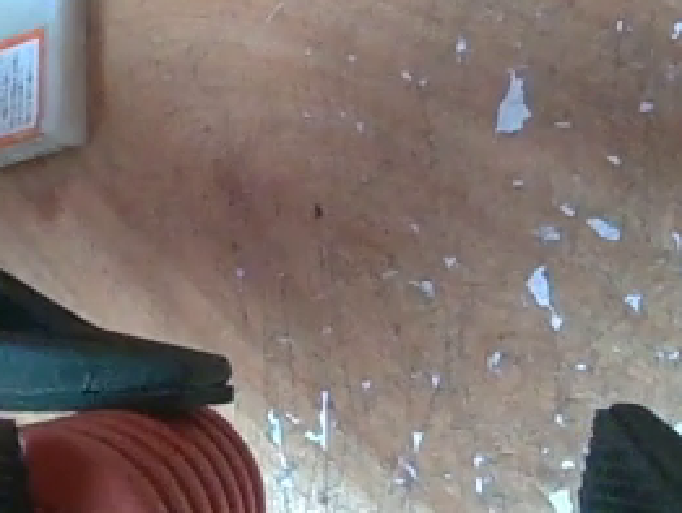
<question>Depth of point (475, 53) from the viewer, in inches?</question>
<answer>12 in</answer>
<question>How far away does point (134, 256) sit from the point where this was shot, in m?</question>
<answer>0.34 m</answer>
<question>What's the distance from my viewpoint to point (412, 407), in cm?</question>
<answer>28 cm</answer>
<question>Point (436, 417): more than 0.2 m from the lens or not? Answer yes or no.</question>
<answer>Yes</answer>
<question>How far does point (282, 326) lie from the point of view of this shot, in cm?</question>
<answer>31 cm</answer>
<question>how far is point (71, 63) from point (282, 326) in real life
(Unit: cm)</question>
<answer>13 cm</answer>
